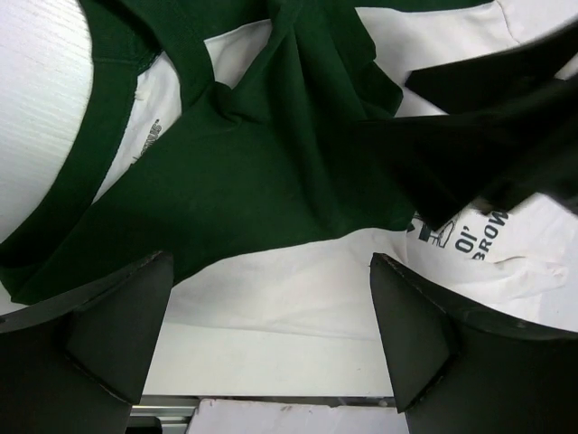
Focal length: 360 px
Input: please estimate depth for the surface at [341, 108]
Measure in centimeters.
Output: The depth is 25 centimeters.
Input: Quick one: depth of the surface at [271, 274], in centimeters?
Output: Roughly 30 centimeters from the viewpoint.
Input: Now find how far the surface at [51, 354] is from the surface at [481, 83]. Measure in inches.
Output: Close to 11 inches.
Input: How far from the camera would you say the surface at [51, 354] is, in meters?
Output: Its depth is about 0.07 meters.
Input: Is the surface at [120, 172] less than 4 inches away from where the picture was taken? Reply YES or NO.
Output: NO
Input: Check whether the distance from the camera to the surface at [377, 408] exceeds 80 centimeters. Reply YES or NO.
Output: NO
